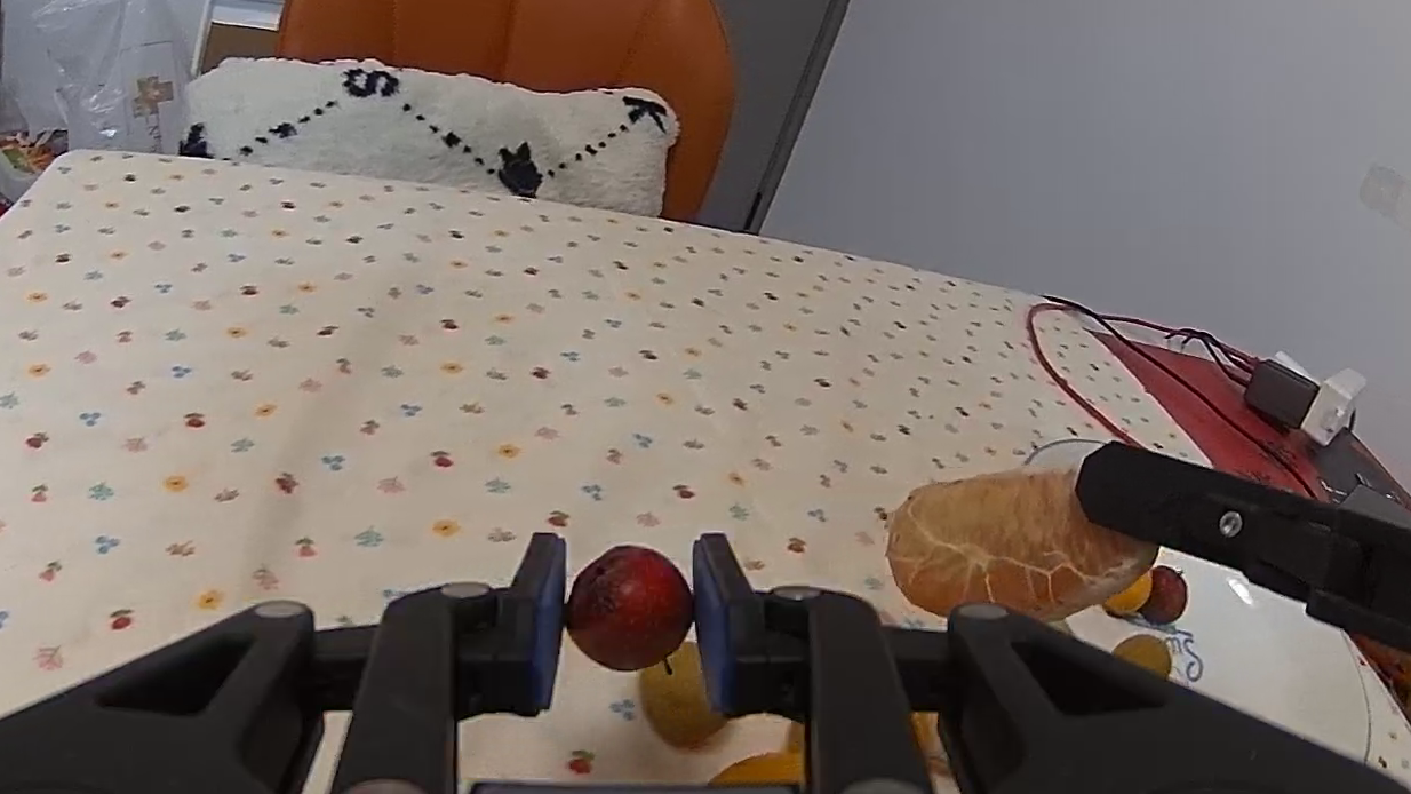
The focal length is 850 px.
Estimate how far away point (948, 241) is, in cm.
148.2
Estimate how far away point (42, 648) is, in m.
0.17
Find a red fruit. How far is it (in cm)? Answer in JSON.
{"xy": [629, 613], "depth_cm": 13.0}
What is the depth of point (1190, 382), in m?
0.60
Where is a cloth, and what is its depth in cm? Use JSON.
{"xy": [590, 148], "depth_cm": 80.5}
